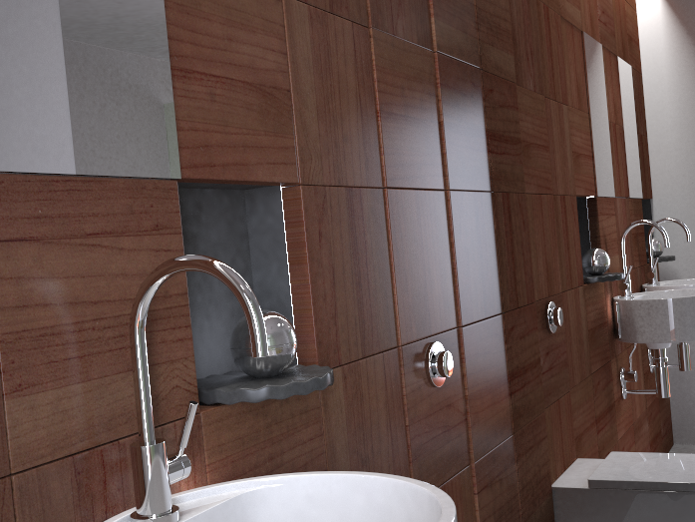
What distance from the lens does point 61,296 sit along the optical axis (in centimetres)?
101

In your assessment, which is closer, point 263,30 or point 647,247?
point 263,30

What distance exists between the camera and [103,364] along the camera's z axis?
1.06 m

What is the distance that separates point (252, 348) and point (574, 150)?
144 cm

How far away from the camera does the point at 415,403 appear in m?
1.80

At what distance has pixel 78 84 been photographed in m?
1.05

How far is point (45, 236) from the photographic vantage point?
100cm

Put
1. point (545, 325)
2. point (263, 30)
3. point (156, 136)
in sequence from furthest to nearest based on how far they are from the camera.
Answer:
point (545, 325)
point (263, 30)
point (156, 136)

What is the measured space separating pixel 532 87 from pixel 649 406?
84 centimetres

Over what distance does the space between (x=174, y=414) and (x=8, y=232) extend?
0.34 meters

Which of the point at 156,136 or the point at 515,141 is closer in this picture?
the point at 156,136

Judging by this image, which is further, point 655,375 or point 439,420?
point 655,375

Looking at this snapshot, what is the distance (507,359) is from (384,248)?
0.71 meters

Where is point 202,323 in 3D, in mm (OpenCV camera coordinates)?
(-230, 100, 1414)

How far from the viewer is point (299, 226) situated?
1.49 m

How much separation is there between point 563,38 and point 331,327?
109 centimetres

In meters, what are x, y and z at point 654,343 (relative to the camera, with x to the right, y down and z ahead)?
(0.74, 0.20, 2.11)

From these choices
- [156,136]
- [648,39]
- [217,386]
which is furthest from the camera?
[648,39]

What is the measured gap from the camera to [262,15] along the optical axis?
1424 millimetres

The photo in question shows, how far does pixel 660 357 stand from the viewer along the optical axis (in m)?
2.11

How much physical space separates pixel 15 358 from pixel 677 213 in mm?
1612

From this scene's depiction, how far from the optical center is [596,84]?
2147 millimetres

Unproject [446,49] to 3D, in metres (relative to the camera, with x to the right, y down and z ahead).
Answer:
(0.23, -0.50, 2.08)
